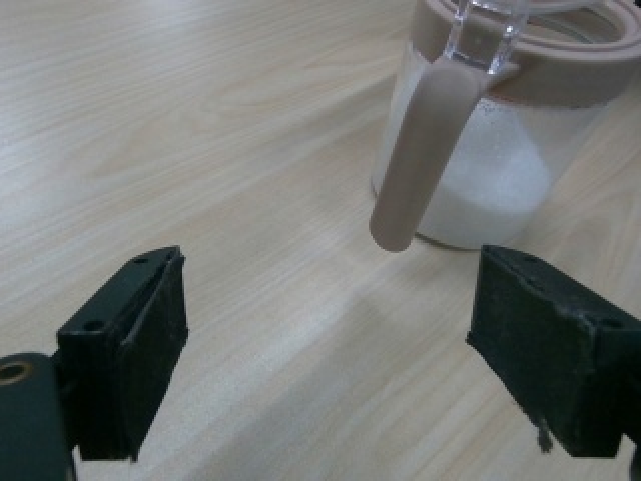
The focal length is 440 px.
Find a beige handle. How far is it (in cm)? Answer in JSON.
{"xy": [451, 87], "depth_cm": 12.3}
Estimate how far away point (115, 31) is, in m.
0.311
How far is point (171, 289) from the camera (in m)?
0.088
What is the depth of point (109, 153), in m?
0.224
